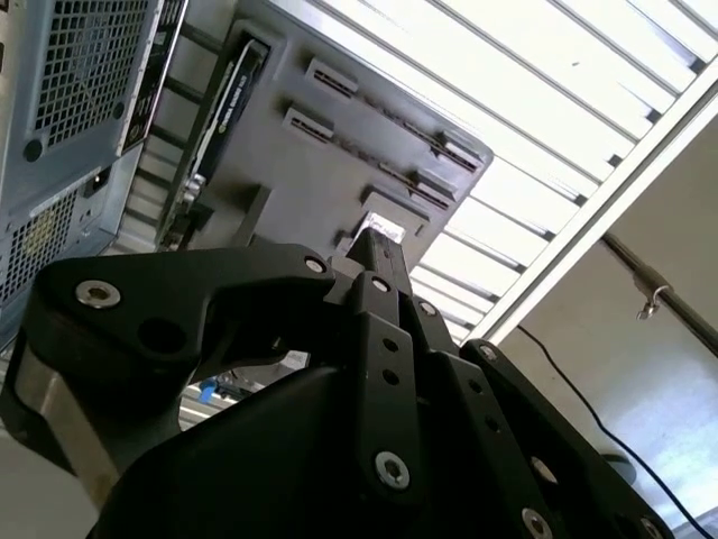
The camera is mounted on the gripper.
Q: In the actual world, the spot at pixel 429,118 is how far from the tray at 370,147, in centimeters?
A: 4.9 centimeters.
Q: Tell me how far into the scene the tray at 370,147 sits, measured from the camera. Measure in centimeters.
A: 34.3 centimeters.
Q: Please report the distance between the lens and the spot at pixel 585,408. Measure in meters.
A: 1.722 meters.
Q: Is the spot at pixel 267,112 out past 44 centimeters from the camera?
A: No.
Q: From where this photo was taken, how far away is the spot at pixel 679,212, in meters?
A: 1.119 meters.
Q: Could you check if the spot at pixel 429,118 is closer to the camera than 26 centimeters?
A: No.
